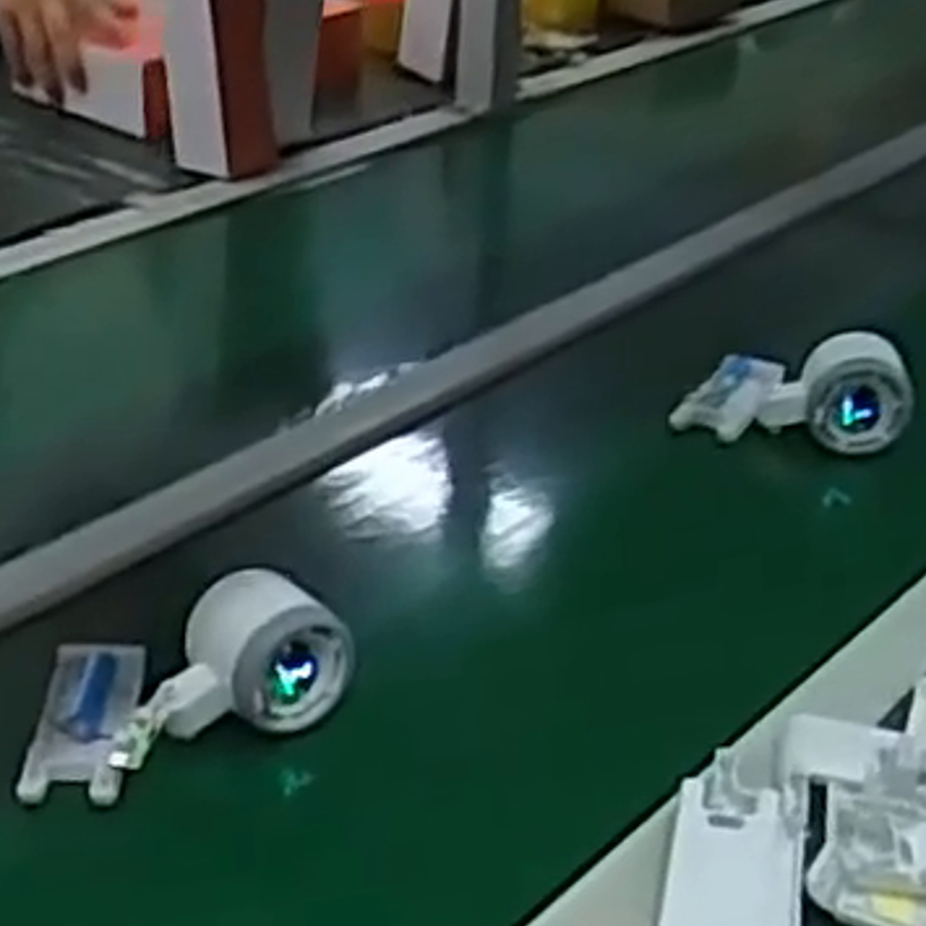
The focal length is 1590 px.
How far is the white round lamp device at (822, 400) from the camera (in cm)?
94.1
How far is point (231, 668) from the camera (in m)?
0.65
